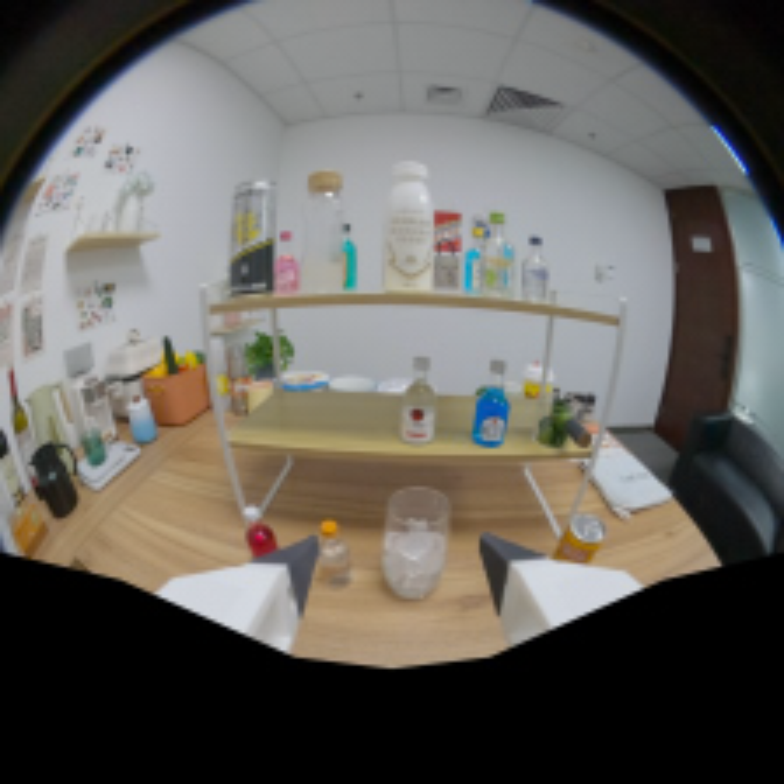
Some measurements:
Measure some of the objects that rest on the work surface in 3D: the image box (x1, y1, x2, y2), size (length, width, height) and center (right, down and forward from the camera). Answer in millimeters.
- small bottle with orange cap: [318, 518, 350, 588], [34, 24, 97], [-67, 192, 308] mm
- clear glass with ice: [382, 486, 452, 598], [67, 62, 134], [25, 175, 303] mm

